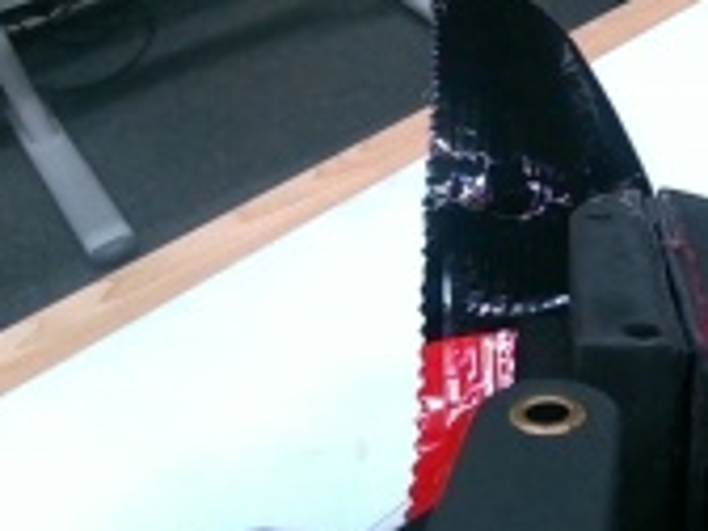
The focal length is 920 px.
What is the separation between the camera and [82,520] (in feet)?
1.178

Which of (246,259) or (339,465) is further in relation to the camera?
(246,259)

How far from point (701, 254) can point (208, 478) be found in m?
0.294

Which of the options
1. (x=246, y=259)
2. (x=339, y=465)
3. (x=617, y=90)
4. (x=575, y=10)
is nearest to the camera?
(x=339, y=465)

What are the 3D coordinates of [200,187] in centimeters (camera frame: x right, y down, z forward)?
(-24.2, -13.0, 159.2)

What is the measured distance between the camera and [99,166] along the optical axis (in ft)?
5.511

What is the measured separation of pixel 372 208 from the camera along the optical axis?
447mm

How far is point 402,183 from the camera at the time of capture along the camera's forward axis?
456 millimetres

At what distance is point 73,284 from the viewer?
1.471 m

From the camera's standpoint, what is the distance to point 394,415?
0.361m

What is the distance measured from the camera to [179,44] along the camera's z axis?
1939 millimetres

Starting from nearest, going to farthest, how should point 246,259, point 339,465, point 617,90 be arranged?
point 339,465
point 246,259
point 617,90

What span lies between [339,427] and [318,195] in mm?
155

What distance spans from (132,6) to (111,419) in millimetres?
1842

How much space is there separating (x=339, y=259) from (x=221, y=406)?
3.37 inches

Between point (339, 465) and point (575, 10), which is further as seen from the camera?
point (575, 10)

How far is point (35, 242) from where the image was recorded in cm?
157.0

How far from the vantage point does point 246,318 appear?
1.355 ft

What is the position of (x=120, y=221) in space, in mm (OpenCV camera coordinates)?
(-343, -70, 1502)

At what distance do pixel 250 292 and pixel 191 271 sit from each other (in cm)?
4.7

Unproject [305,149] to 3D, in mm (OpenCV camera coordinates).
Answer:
(-76, -199, 1612)

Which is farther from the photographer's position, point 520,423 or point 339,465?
point 339,465

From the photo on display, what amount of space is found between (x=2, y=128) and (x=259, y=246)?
1495 mm
